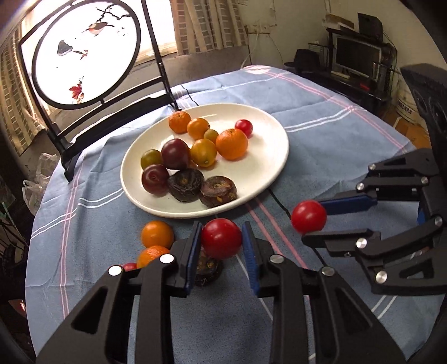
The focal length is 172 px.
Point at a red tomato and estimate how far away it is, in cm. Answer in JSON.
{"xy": [221, 238], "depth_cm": 10.8}
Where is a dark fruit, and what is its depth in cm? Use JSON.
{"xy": [206, 269], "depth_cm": 13.9}
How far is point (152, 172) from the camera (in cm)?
20.0
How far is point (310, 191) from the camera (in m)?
0.191
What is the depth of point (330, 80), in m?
0.751
